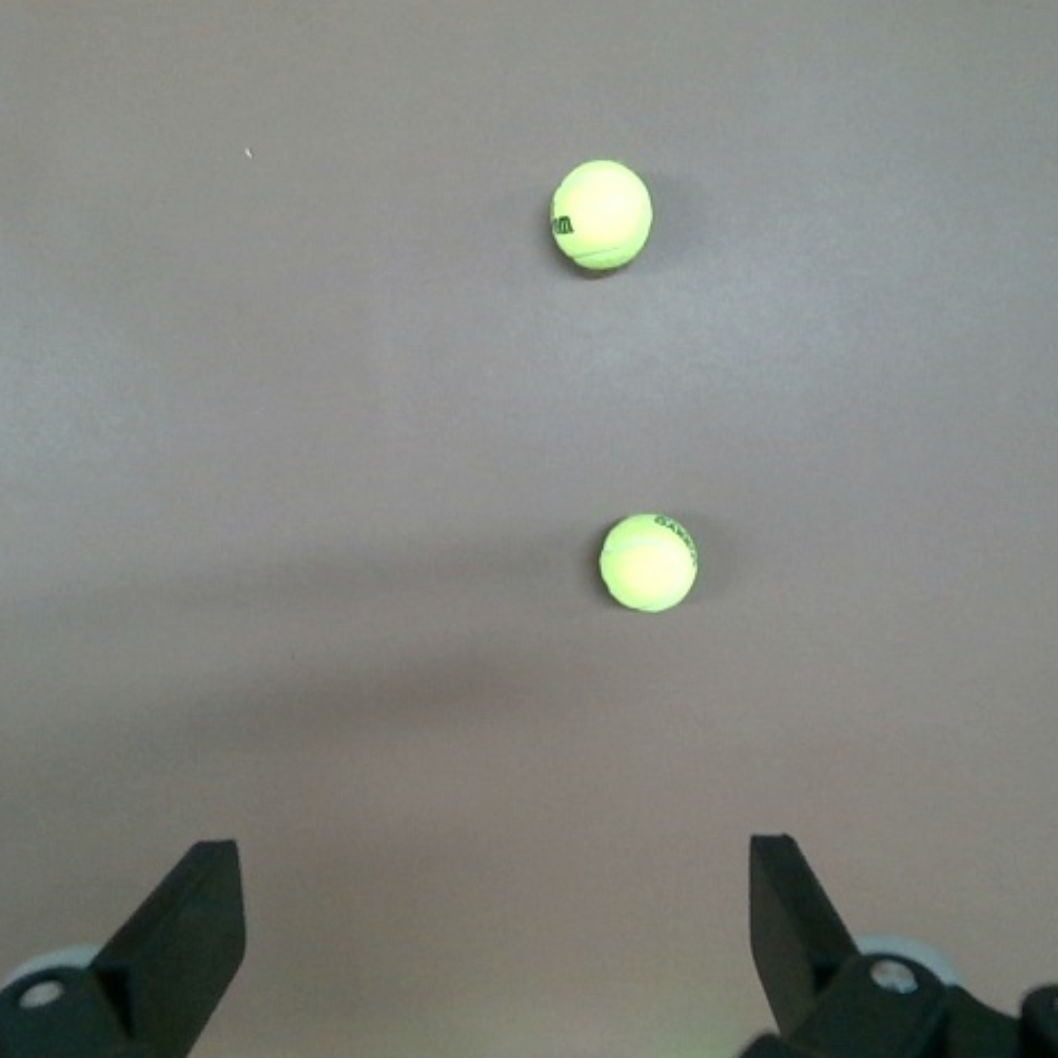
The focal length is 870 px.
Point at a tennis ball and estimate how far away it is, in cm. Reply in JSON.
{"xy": [600, 217], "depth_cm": 54.9}
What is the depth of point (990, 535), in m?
0.629
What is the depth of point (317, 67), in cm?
59.4
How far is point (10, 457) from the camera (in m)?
0.641
